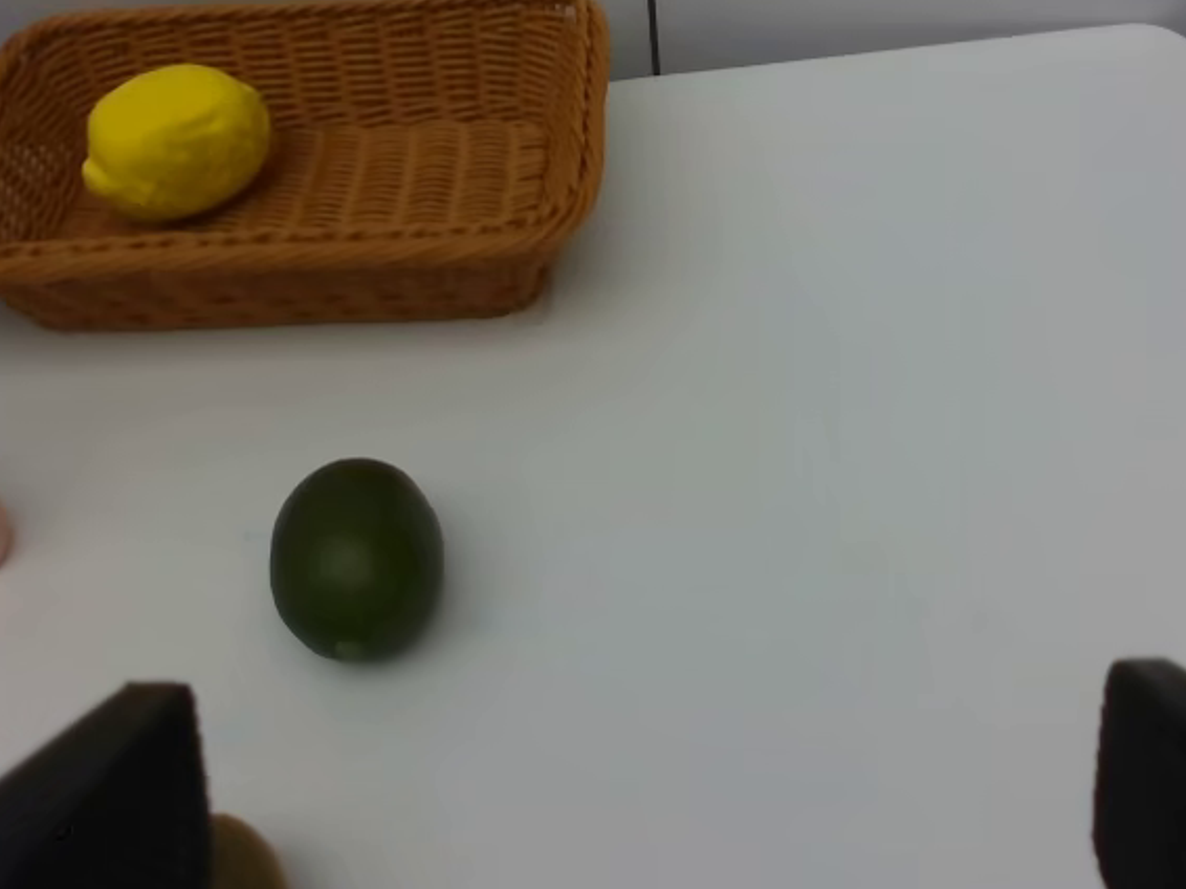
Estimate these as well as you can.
versus the green avocado at x=355, y=544, the orange basket at x=430, y=177 in camera depth: farther
Along the image's vertical axis, the green avocado at x=355, y=544 is displaced from the orange basket at x=430, y=177 in this direction: down.
